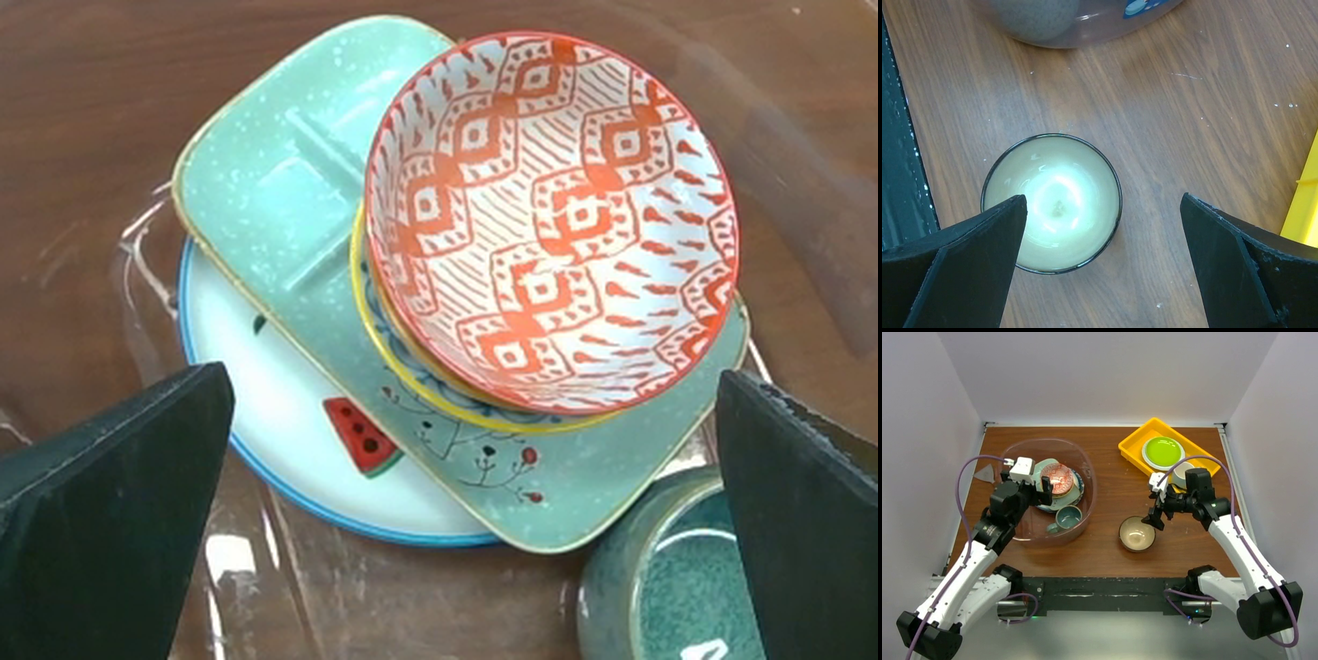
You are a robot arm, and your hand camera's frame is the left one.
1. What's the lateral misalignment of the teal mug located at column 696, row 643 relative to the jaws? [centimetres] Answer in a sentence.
The left/right gap between the gripper fingers and the teal mug located at column 696, row 643 measures 7.9 cm right.
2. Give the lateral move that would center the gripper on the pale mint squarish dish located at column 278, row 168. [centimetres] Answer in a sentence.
Measured left/right from the fingertips, the pale mint squarish dish located at column 278, row 168 sits 8.7 cm left.
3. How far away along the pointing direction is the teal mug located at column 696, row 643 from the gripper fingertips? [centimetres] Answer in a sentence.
Only counting the approach direction, the teal mug located at column 696, row 643 is forward of the fingertip plane by 2.1 cm.
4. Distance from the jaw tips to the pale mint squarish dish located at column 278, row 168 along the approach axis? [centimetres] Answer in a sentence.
The approach-axis offset between the TCP and the pale mint squarish dish located at column 278, row 168 is 17.1 cm.
